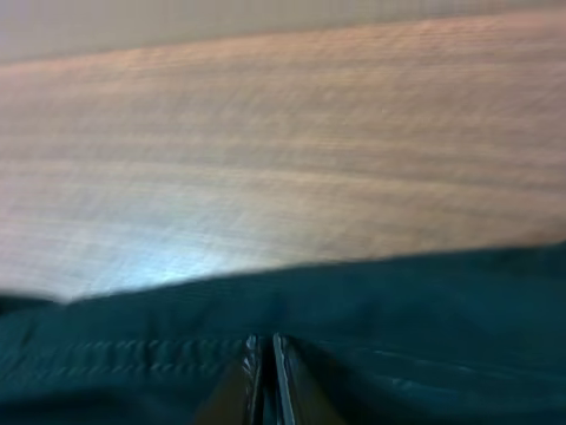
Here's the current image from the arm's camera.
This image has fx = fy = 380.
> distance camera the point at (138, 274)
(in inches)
7.2 inches
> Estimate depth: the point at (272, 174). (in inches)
7.3 inches
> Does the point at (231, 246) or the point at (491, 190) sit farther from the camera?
the point at (231, 246)
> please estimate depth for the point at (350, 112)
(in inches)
7.3 inches
